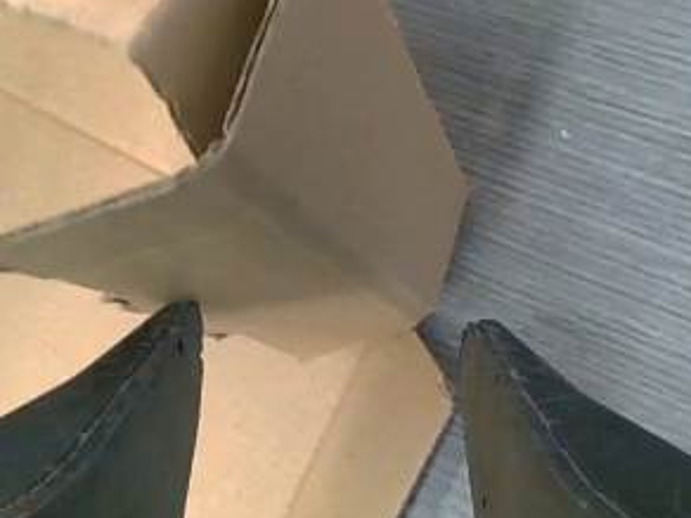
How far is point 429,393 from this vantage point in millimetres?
218

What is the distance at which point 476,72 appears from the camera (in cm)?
21.4

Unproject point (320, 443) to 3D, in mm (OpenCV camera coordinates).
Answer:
(-6, 45, 226)

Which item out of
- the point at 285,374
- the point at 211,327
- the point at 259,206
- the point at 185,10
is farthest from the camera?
the point at 285,374

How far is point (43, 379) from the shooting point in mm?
252

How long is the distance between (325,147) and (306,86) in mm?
12

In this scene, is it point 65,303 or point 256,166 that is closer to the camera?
point 256,166

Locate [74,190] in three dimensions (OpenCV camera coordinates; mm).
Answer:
(-73, -19, 249)

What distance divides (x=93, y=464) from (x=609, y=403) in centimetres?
14.4

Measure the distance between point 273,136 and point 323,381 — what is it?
12.8 centimetres

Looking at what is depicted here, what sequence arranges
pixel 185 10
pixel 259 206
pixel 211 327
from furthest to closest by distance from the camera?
1. pixel 211 327
2. pixel 259 206
3. pixel 185 10

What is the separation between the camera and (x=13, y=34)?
25.6 cm

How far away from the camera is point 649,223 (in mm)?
202

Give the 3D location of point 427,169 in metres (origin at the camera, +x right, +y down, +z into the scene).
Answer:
(0.015, -0.017, 0.169)

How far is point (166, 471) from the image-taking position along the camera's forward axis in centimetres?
12.3

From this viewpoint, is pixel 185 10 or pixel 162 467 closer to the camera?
pixel 185 10

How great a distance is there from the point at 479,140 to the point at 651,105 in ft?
0.127

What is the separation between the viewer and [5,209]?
0.838 feet

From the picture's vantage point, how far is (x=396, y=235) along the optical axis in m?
0.159

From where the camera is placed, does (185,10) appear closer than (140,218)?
Yes

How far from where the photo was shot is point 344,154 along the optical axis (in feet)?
0.415

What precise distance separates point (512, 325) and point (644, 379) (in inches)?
1.21
